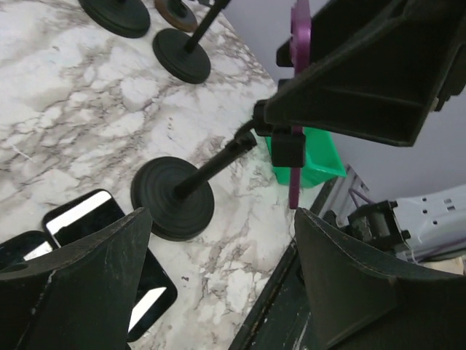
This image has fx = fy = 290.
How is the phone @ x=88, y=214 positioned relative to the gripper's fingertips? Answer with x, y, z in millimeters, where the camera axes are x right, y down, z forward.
(-141, 18, 136)

